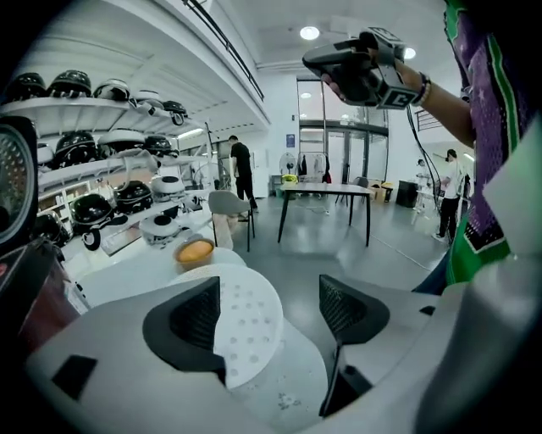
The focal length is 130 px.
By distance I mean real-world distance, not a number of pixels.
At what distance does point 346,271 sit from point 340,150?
15.443 ft

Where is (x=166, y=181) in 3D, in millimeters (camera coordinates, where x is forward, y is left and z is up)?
(1045, 1041, 340)

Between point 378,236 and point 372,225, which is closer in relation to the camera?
point 378,236

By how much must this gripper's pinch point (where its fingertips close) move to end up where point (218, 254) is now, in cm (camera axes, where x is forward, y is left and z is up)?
(28.1, 17.8, -7.3)

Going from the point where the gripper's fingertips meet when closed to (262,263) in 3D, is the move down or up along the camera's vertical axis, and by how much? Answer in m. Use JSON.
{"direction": "down", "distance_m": 0.479}

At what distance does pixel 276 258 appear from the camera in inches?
58.09

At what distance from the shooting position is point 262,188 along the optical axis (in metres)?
4.524

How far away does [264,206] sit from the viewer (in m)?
3.546

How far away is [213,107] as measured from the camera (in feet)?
8.033

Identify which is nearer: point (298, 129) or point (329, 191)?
point (329, 191)

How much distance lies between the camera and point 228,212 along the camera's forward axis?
4.362 ft

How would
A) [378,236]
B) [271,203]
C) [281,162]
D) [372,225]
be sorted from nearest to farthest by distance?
[378,236] < [372,225] < [271,203] < [281,162]

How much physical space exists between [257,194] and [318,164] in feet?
8.070

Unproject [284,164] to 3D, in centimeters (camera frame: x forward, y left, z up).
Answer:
(430.5, -48.8, 183.1)

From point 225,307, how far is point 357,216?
3201 mm

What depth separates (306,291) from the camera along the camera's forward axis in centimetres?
101.9

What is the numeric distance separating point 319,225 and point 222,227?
1.675 metres

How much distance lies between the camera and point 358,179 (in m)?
3.071

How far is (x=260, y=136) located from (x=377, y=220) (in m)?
4.545

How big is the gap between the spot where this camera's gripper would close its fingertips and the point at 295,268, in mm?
1318

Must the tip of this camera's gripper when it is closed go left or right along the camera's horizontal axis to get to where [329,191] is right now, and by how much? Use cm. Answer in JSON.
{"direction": "right", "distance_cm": 67.9}

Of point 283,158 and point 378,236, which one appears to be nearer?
point 378,236

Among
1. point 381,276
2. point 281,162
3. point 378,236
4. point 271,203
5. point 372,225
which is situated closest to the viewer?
point 381,276

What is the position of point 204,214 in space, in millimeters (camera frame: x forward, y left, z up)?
(1831, 1019, 29)

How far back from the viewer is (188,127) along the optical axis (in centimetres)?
125.4

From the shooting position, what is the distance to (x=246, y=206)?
142.9 cm

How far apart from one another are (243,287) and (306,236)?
1.793m
